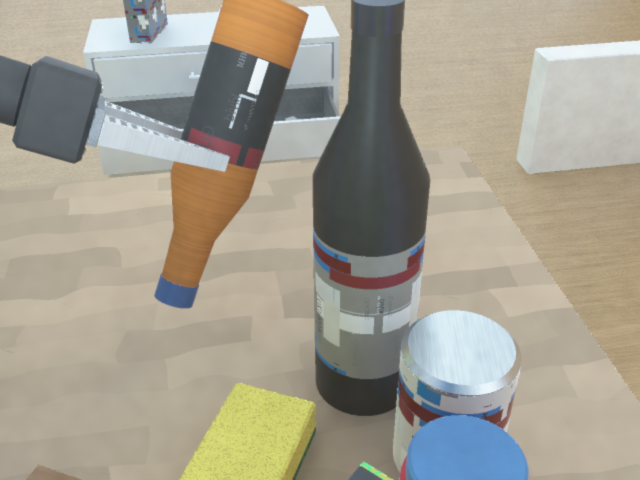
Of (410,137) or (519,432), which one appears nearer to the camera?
(410,137)

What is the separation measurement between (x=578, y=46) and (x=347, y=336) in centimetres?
227.8

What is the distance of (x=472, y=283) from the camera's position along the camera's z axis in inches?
26.50

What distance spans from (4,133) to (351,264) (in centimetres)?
282.4

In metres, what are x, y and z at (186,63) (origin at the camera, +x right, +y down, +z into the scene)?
(-0.356, -0.471, 1.938)

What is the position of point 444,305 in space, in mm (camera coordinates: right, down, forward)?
(111, 58, 648)

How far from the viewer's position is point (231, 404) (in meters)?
0.52

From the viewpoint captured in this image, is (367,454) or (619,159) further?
(619,159)

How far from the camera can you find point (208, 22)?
207.1 centimetres

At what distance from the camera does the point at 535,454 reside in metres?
0.52

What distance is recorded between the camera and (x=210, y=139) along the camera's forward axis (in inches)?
19.71

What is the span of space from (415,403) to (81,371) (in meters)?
0.29

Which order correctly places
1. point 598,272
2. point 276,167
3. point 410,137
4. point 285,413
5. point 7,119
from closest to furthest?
point 410,137, point 7,119, point 285,413, point 276,167, point 598,272

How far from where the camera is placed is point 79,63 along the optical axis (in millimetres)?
3527

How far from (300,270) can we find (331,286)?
0.21m

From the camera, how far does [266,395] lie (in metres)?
0.52

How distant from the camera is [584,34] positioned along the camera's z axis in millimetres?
3796
